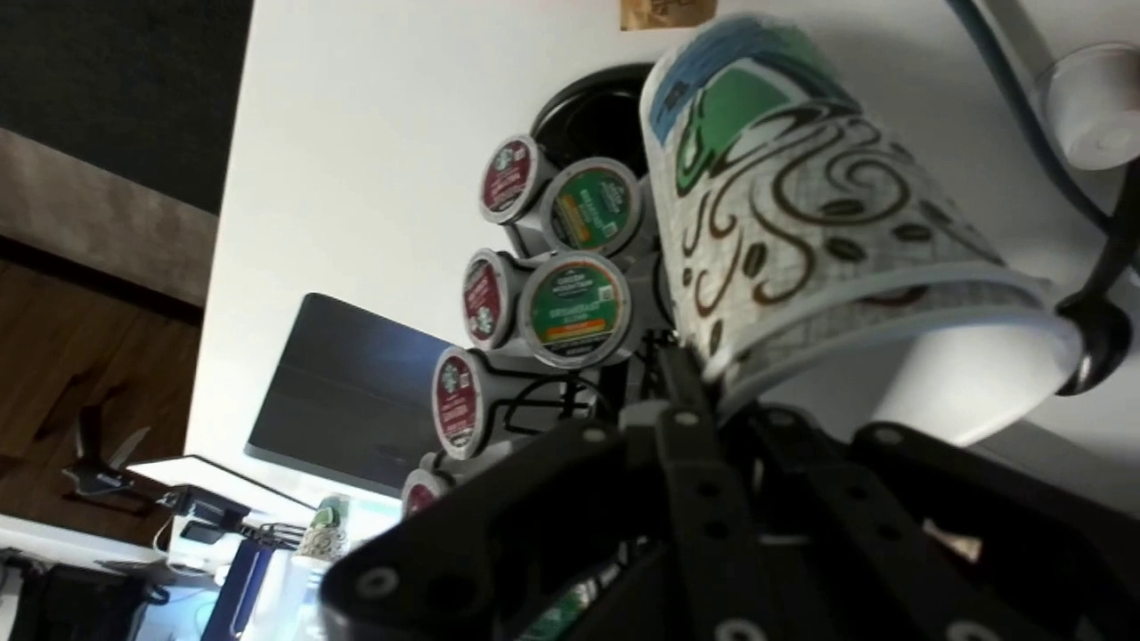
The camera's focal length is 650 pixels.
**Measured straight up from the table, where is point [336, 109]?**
0.0 centimeters.

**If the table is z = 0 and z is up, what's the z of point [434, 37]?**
0.0 centimeters.

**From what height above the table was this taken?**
33.1 centimeters.

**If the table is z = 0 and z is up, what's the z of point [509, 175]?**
8.0 centimeters.

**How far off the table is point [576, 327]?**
18.3 centimeters.

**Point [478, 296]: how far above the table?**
14.8 centimeters.

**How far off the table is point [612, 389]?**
18.2 centimeters.

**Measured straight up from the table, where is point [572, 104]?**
1.7 centimeters.

